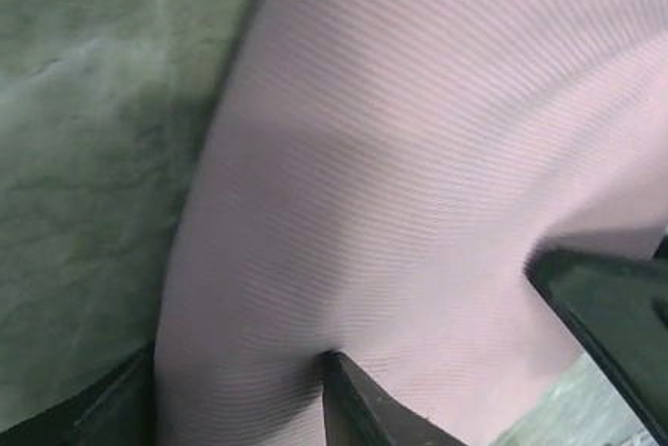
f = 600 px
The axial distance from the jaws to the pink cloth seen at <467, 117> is 3.1 centimeters.
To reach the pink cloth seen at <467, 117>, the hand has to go right.
